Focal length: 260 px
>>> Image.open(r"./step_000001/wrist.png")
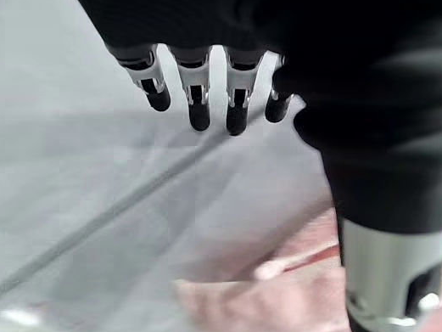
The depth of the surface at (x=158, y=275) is 35.4 cm.
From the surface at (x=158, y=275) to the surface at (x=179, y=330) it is 14.9 cm.
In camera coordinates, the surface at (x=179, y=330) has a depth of 43.4 cm.
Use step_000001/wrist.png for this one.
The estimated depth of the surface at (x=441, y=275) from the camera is 7.1 cm.
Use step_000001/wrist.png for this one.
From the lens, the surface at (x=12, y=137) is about 24.7 cm away.
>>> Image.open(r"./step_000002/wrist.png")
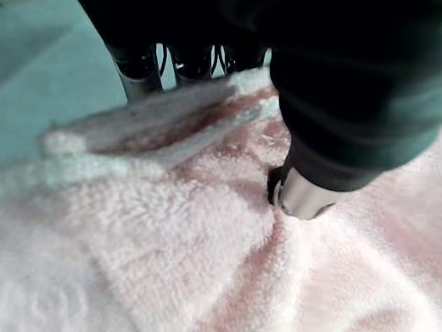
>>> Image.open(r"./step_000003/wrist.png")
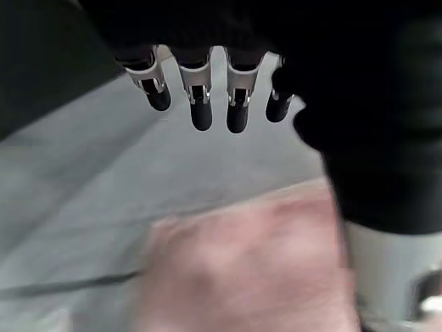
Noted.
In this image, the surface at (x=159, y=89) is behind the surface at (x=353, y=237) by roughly 7.4 cm.
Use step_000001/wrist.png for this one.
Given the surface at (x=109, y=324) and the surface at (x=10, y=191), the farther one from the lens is the surface at (x=109, y=324).
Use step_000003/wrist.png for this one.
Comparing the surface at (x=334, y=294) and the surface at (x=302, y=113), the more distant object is the surface at (x=334, y=294).
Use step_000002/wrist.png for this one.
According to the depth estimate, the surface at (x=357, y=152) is 6.4 cm from the camera.
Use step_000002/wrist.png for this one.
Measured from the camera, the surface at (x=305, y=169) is 8.6 cm away.
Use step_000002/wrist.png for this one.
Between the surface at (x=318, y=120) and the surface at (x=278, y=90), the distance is 1.5 cm.
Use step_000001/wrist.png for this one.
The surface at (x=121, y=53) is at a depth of 10.9 cm.
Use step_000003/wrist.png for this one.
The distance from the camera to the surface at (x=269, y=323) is 24.7 cm.
